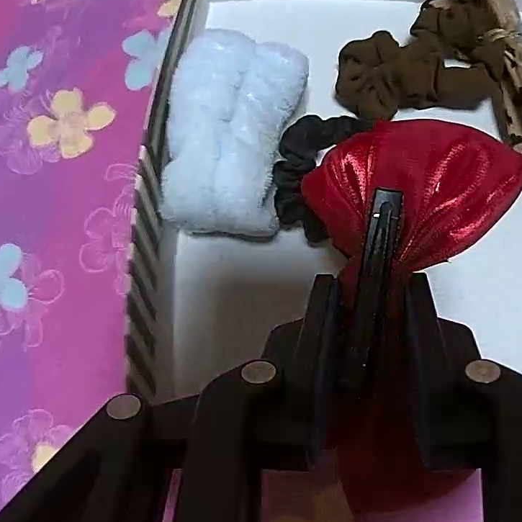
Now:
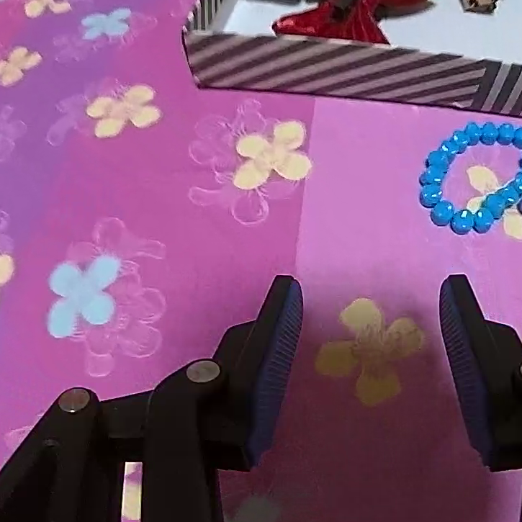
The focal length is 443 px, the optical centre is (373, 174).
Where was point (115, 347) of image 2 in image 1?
out of view
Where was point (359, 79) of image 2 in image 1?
hidden
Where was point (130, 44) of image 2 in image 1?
[40, 334]
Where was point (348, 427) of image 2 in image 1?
out of view
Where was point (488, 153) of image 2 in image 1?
out of view
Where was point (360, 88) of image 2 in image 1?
hidden
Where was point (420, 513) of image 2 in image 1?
out of view
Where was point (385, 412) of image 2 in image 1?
out of view
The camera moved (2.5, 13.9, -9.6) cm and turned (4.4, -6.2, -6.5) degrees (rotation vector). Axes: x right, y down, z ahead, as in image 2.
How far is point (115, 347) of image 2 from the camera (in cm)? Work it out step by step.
Same point in image 1: out of view, so can't triangulate
Depth by eye ≈ 14.1 cm
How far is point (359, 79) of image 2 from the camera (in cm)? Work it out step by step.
Same point in image 1: hidden, so can't triangulate
Depth by eye ≈ 21.0 cm
